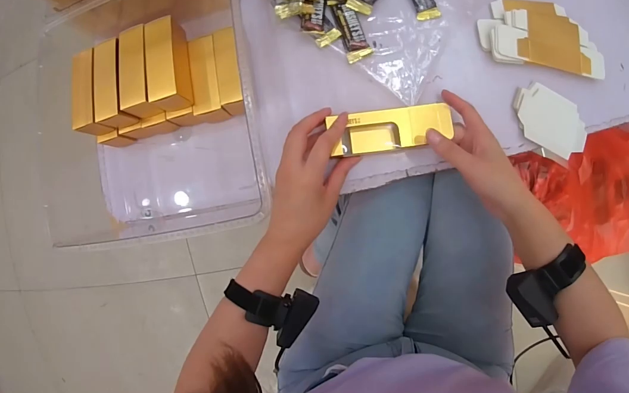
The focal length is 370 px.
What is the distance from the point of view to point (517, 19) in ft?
1.29

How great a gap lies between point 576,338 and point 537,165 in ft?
1.88

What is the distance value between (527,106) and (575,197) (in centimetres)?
63.9

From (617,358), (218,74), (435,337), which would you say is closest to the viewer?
(617,358)

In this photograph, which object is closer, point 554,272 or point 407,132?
point 554,272

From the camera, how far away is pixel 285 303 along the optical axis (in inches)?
16.01

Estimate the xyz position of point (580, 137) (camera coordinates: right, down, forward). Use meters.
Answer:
(0.365, -0.070, 0.403)

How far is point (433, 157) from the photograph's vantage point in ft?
1.38

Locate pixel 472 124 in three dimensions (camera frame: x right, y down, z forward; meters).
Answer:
(0.170, -0.075, 0.362)

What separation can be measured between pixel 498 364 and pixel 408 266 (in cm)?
22.2

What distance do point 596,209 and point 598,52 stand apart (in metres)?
0.60

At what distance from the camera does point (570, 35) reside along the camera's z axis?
1.306 feet

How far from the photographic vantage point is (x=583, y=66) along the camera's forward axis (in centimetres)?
39.0

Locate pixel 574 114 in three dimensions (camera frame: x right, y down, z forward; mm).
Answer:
(357, -103, 401)

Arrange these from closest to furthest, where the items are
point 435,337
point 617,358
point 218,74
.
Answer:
point 617,358, point 218,74, point 435,337

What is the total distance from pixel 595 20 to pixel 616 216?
583mm

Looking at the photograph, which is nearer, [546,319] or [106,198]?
[546,319]

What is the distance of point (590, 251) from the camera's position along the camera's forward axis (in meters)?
0.77

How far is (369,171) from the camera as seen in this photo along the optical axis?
42.7 centimetres

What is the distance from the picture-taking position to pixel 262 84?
0.43 metres

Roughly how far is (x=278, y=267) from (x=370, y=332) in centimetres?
20.2

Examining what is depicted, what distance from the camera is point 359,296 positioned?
0.48 m
